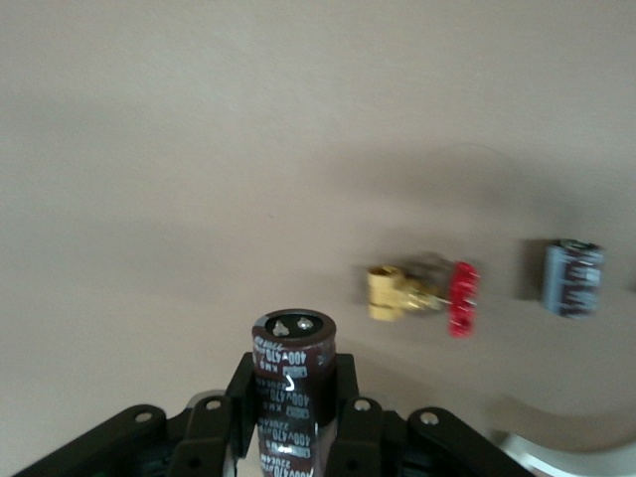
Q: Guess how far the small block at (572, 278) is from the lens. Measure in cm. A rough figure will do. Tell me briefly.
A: The small block at (572, 278) sits 24 cm from the camera.
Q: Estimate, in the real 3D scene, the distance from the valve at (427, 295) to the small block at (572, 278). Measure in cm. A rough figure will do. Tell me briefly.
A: The Euclidean distance from the valve at (427, 295) to the small block at (572, 278) measures 9 cm.
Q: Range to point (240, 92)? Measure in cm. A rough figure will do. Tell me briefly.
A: From the lens, point (240, 92) is about 27 cm away.
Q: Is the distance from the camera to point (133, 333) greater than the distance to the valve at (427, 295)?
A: Yes
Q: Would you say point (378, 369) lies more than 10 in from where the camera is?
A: Yes
